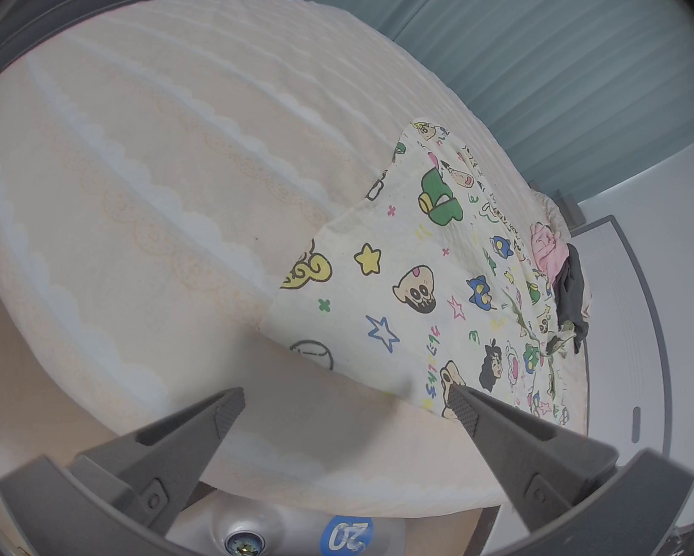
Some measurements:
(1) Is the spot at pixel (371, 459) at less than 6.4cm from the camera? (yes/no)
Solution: No
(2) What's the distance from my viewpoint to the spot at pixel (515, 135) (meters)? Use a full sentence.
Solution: The estimated depth of the spot at pixel (515, 135) from the camera is 1.042m.
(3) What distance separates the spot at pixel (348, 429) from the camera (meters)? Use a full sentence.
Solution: Measured from the camera, the spot at pixel (348, 429) is 0.105m away.
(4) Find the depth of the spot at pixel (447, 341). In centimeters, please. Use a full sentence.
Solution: From the viewpoint of this photo, the spot at pixel (447, 341) is 16.2cm away.
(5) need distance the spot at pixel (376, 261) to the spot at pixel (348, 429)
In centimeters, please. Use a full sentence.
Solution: The estimated distance from the spot at pixel (348, 429) to the spot at pixel (376, 261) is 10.6cm.
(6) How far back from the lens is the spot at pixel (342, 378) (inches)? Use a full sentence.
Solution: The spot at pixel (342, 378) has a depth from the camera of 4.4in.
